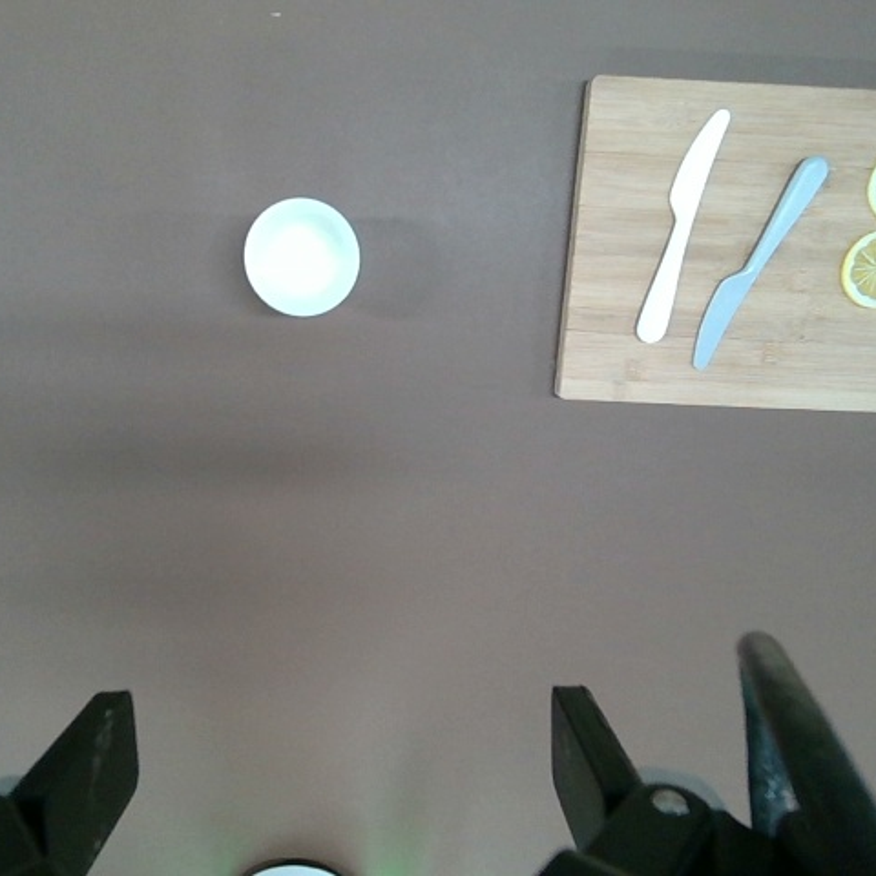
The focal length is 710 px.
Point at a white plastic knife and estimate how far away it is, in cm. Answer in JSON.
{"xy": [690, 177], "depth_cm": 51.9}
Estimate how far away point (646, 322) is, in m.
0.545
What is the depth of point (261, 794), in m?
0.667
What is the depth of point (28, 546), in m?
0.598
